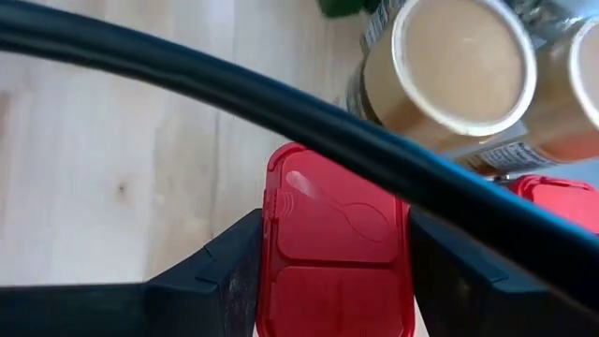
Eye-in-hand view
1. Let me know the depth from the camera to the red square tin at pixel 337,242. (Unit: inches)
3.6 inches
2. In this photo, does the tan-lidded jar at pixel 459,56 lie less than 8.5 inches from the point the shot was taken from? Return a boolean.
True
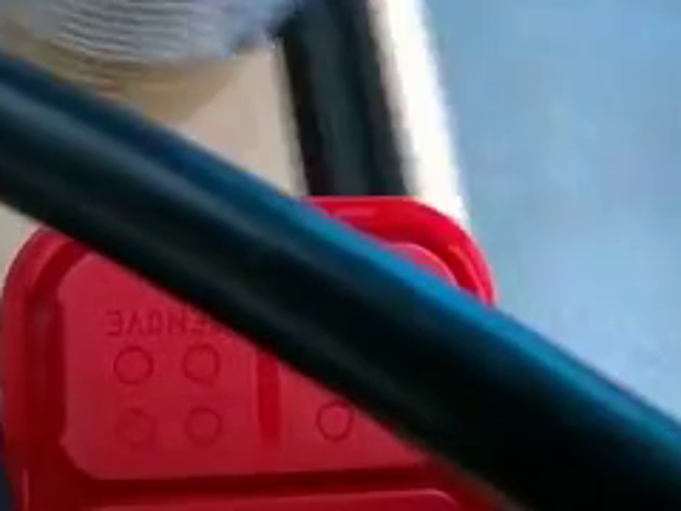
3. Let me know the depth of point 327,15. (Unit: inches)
8.3 inches
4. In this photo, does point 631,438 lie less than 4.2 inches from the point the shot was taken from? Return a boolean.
True
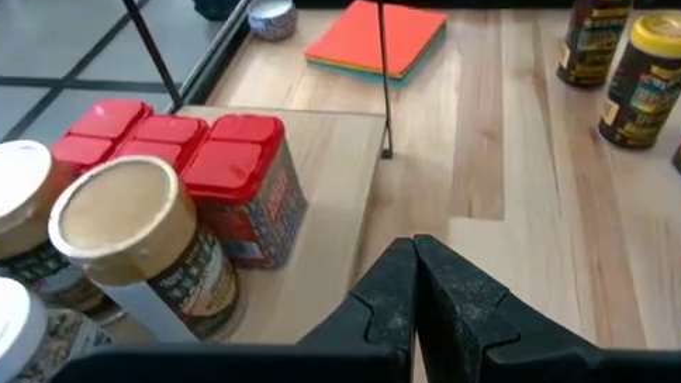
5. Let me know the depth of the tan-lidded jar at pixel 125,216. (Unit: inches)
8.1 inches
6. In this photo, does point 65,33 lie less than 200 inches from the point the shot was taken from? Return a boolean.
True
